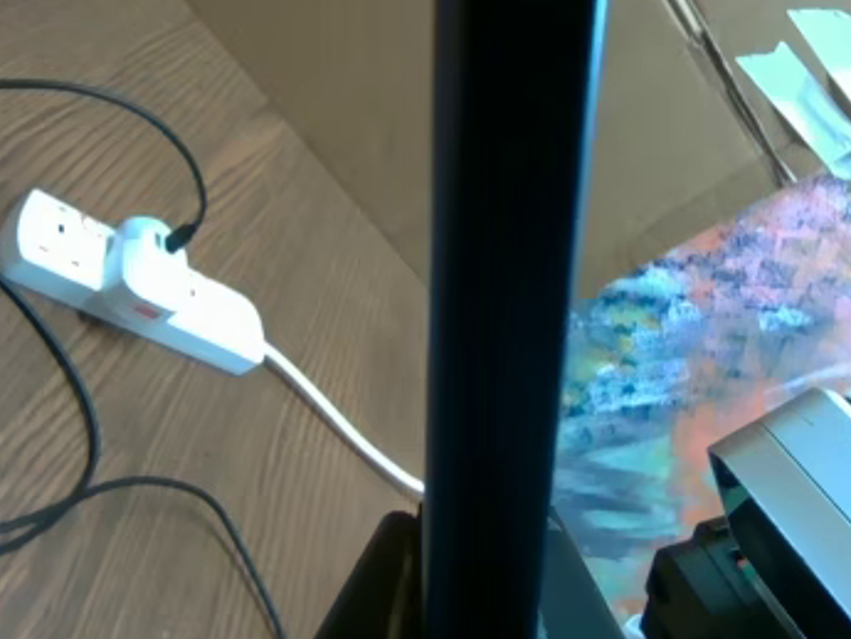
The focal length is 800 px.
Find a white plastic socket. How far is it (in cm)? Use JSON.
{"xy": [97, 267], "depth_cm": 51.0}
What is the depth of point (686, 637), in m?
0.18
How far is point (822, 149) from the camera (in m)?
0.94
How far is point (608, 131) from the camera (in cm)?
93.6
